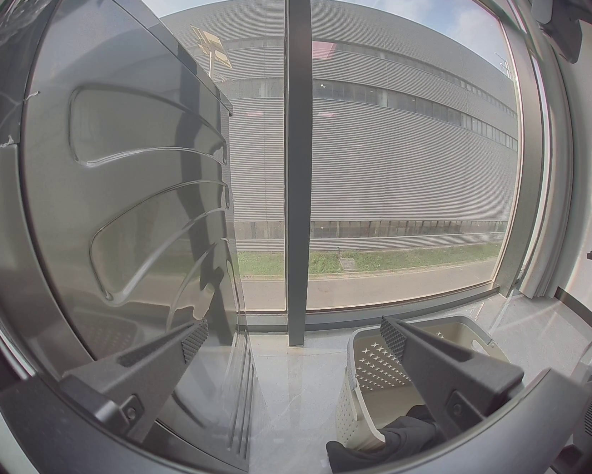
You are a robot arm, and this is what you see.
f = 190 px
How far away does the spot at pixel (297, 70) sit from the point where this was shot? 391mm
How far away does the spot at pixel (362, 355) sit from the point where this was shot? 414mm
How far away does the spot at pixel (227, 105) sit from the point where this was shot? 294mm
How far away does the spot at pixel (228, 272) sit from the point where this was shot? 337mm
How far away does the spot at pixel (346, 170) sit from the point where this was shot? 644mm
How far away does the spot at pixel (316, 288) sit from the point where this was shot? 813mm
